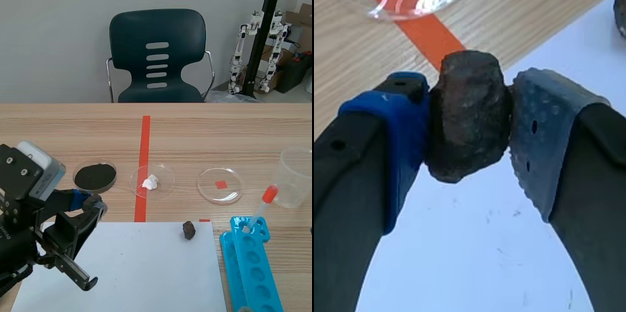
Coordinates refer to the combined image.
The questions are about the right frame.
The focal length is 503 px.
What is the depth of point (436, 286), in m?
0.210
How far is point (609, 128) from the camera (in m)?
0.100
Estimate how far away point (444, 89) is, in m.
0.124
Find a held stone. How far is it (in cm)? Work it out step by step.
Position in the image: (468, 114)
Edges: (429, 114), (511, 120)
Span in pixels = sqrt((511 - 429)**2 + (120 - 114)**2) = 82 px
Real span ~ 2.1 cm
Distance = focal length * real span / span in pixels = 503 * 2.1 / 82 = 12.9 cm
